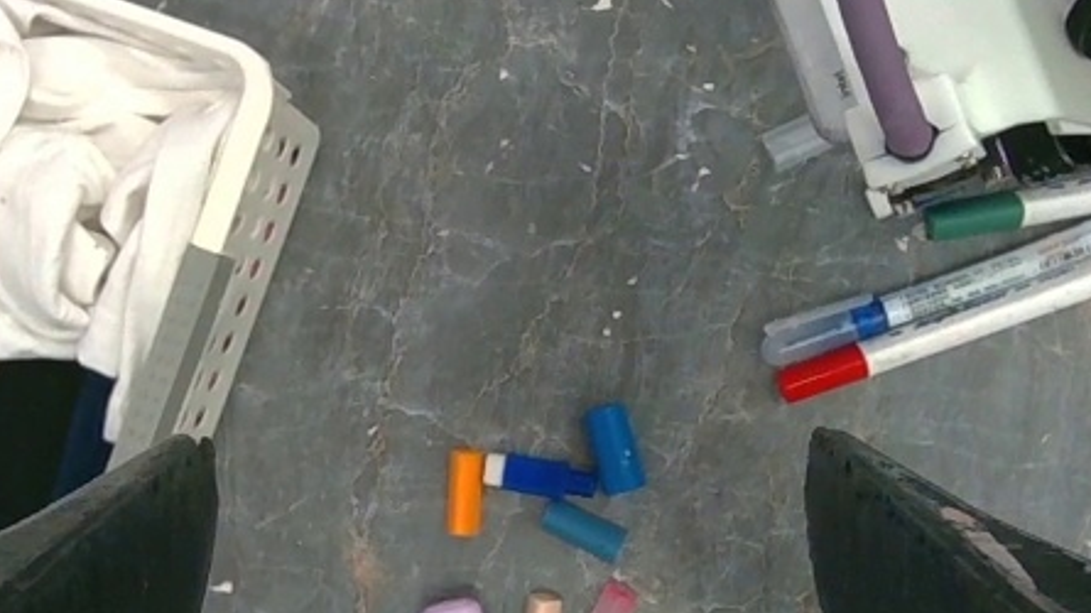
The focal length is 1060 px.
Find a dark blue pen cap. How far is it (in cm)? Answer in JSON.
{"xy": [621, 476], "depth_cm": 37.4}
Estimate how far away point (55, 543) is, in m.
0.10
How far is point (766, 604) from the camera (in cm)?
37.6
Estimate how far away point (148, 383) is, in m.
0.33
